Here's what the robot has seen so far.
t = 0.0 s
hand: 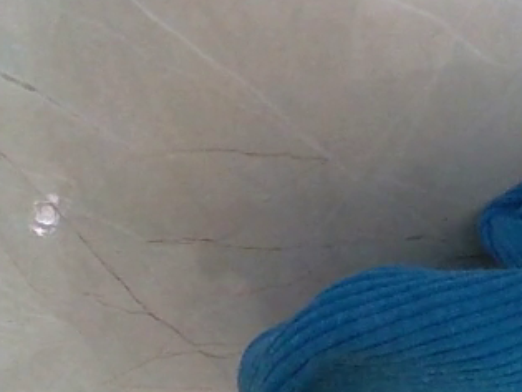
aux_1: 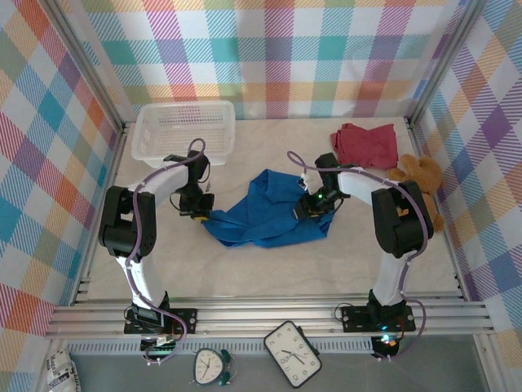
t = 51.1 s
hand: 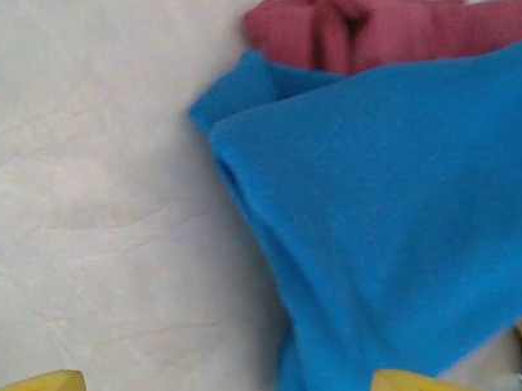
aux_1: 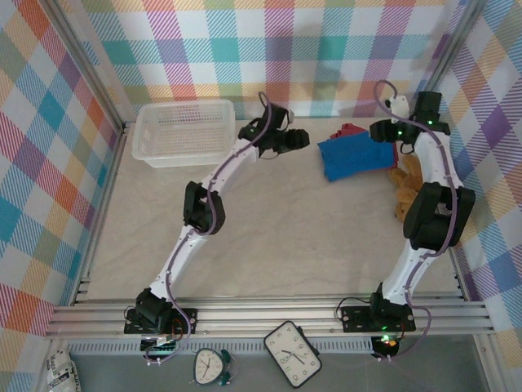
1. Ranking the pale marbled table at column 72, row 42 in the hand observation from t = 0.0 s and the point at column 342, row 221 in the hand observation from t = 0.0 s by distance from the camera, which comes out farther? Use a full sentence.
The more distant is the point at column 342, row 221 in the hand observation from t = 0.0 s.
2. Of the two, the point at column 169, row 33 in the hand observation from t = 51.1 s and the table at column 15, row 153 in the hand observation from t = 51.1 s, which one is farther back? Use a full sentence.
That's the point at column 169, row 33 in the hand observation from t = 51.1 s.
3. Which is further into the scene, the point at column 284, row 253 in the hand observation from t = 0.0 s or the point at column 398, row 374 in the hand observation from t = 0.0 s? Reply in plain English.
The point at column 284, row 253 in the hand observation from t = 0.0 s, by depth.
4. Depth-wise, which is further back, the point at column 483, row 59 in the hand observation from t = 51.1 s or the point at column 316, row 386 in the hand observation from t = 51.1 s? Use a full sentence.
The point at column 483, row 59 in the hand observation from t = 51.1 s, it's more distant.
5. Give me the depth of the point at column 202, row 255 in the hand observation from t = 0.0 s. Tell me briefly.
111 mm, roughly.
